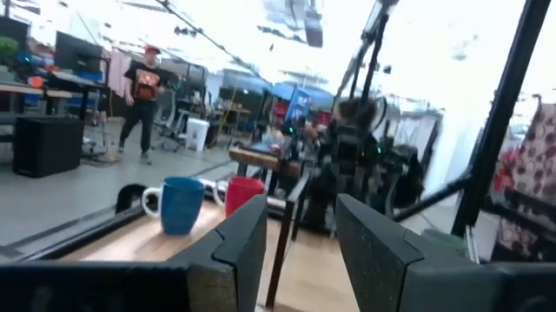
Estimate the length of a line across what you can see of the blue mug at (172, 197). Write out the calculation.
Actual span ≈ 11.1 cm
Edge pixels: (162, 229), (179, 177)
Span in pixels = sqrt((179 - 162)^2 + (229 - 177)^2) = 55 px
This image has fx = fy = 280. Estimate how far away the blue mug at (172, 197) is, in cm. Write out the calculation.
Depth = focal length * actual span / span in pixels = 280 * 11.1 / 55 = 56.5 cm
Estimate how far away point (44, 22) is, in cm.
353.5
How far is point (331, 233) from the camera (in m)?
0.735
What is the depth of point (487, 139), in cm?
67.0
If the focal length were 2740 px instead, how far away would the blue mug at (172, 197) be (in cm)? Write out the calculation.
Depth = focal length * actual span / span in pixels = 2740 * 11.1 / 55 = 553.0 cm
